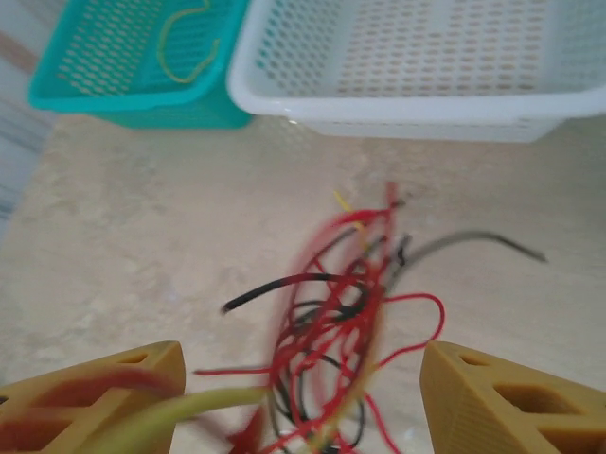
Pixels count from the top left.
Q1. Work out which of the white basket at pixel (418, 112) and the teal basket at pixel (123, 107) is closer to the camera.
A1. The white basket

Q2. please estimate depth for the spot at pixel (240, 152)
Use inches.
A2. 15.8 in

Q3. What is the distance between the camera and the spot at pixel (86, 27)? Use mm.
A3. 446 mm

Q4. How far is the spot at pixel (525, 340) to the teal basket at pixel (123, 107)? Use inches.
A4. 14.7 in

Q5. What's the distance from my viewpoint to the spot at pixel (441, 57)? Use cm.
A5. 33.7 cm

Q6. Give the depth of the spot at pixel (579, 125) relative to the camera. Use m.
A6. 0.282 m

